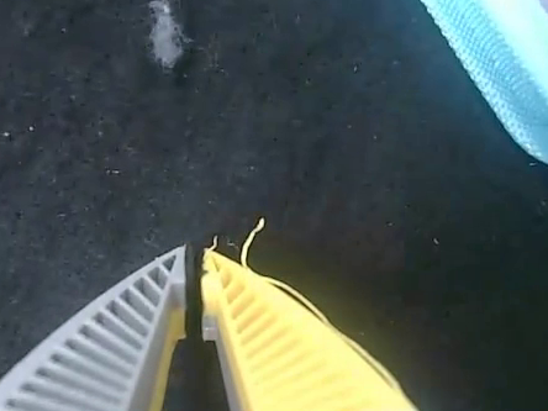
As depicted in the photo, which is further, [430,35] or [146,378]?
[430,35]

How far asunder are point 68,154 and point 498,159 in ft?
0.351

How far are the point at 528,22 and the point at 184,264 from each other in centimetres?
9.1

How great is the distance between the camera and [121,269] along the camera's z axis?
0.450 feet

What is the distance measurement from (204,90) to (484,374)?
0.098 metres

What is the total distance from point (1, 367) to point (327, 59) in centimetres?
11.0

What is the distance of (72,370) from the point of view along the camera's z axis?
90 millimetres

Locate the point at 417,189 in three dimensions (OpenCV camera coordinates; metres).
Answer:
(0.036, -0.004, 0.142)

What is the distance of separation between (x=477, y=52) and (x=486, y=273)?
53mm

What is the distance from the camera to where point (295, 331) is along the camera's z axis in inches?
3.99

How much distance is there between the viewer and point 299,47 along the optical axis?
0.463ft

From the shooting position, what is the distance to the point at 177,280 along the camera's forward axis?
0.116 meters

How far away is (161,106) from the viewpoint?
5.46 inches

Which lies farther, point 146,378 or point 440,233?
point 440,233

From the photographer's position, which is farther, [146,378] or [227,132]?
[227,132]

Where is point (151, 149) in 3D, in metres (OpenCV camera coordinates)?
(-0.031, -0.014, 0.138)

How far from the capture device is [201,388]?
137mm

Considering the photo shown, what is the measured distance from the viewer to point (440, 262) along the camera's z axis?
0.464ft

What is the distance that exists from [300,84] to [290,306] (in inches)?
2.35

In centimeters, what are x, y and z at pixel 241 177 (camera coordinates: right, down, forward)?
(-0.8, -0.7, 13.9)

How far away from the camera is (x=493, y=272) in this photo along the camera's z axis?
0.466 ft
